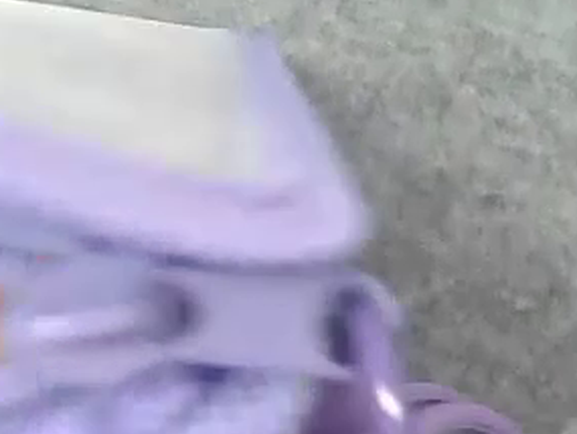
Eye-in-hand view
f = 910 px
Tell me if pixel column 428, row 230 is nearer to the camera than 100 mm.
A: No B: Yes
A
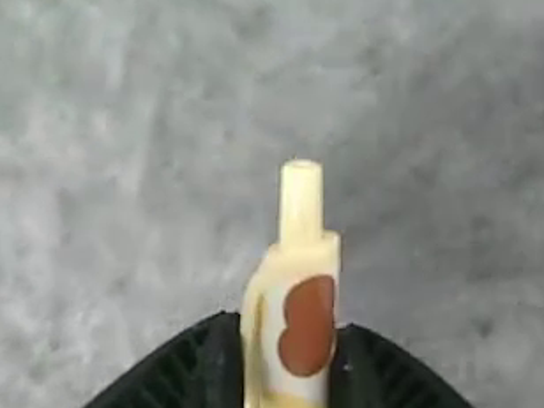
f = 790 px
Tell me if pixel column 362, row 113 is nearer to the camera than 96 mm.
A: Yes B: No
B
